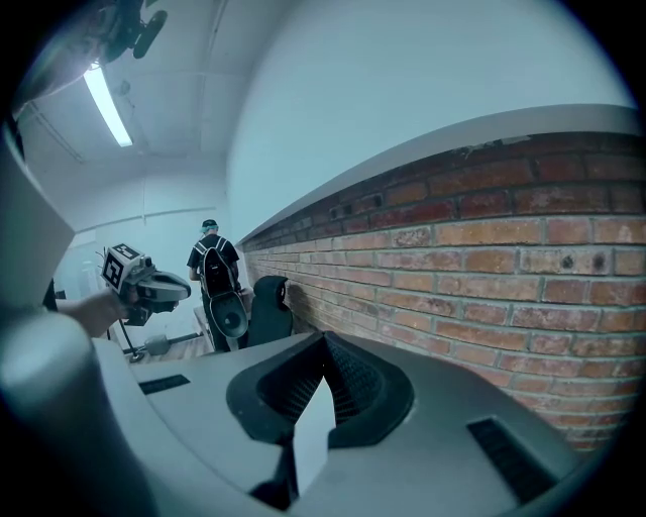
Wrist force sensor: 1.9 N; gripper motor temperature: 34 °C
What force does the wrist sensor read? 1.9 N
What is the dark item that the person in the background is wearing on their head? It is a cap.
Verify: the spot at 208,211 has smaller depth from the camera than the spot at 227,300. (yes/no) no
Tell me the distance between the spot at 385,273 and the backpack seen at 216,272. 145 centimetres
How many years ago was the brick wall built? The photo can't show how old the wall is.
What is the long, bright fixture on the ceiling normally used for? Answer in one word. Lighting
